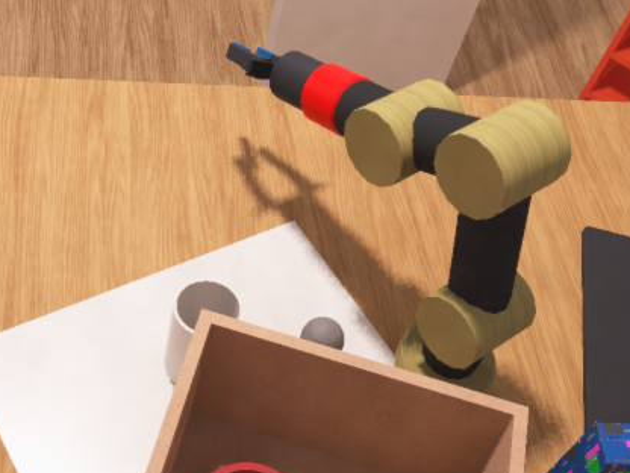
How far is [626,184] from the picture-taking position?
4.343 ft

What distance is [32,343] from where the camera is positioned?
98.1 centimetres

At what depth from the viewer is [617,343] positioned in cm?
113.5

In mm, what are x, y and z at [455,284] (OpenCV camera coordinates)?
(134, 46, 943)

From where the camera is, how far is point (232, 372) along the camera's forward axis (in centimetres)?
89.6

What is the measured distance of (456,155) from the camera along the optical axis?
2.784 ft

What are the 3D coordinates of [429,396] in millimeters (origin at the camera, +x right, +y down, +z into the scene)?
(100, 141, 858)

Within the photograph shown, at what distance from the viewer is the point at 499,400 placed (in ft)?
2.81

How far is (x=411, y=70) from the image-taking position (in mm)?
2707

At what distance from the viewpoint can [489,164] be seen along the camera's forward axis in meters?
0.82

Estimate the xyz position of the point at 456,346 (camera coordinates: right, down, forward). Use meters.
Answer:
(0.138, 0.108, 0.957)

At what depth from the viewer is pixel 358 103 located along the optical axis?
3.133 feet
